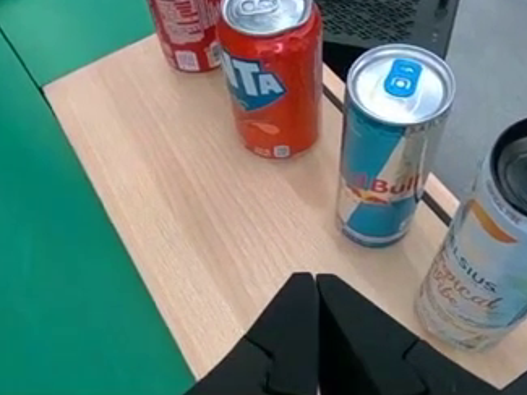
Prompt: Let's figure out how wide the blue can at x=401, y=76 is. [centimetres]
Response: 4.8 cm.

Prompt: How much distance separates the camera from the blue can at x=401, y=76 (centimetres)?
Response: 25.8 cm.

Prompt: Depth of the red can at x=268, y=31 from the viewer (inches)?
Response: 12.0 in.

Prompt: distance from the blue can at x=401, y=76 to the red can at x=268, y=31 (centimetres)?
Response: 8.8 cm.

